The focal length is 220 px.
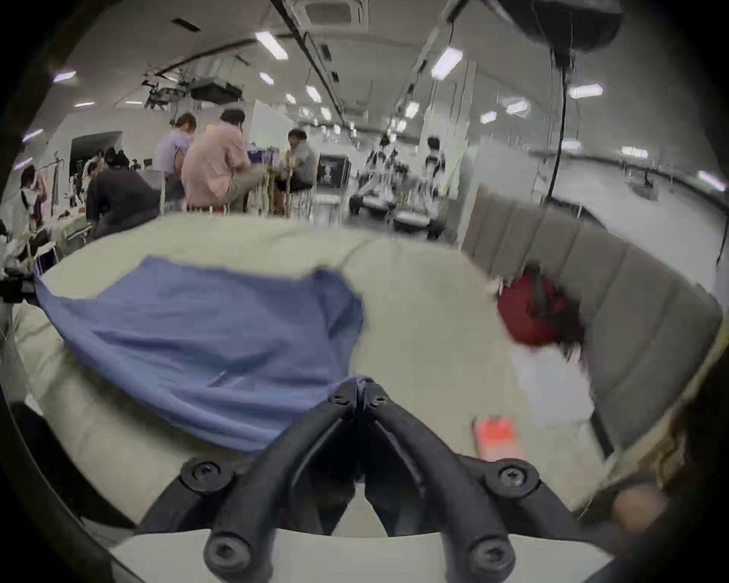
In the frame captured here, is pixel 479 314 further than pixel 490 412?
Yes

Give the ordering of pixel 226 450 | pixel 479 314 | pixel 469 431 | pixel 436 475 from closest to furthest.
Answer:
1. pixel 436 475
2. pixel 226 450
3. pixel 469 431
4. pixel 479 314

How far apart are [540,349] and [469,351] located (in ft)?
0.69

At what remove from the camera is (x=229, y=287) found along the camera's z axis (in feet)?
1.27

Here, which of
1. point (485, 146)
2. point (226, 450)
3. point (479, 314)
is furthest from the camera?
point (485, 146)

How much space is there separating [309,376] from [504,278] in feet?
2.28

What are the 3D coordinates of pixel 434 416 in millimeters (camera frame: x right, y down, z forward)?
(90, 161, 240)

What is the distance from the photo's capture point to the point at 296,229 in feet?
2.55

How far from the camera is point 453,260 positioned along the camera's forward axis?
786mm

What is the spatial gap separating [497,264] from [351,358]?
26.26 inches

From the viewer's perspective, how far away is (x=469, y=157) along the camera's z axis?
2318mm

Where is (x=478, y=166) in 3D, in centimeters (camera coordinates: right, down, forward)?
(151.7, -166.6, 229.5)

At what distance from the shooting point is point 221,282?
1.301ft

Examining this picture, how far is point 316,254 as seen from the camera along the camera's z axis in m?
0.60

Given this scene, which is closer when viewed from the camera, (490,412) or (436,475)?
(436,475)

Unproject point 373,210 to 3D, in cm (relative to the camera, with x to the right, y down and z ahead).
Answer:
(14.3, -136.8, 347.7)

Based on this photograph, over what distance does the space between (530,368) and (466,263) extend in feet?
1.75

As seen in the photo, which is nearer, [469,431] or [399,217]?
[469,431]

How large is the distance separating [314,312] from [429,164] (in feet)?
9.15

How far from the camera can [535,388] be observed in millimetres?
284

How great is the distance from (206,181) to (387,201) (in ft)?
9.69

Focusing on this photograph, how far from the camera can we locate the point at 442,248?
3.002 feet

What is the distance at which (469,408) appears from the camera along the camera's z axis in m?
0.25
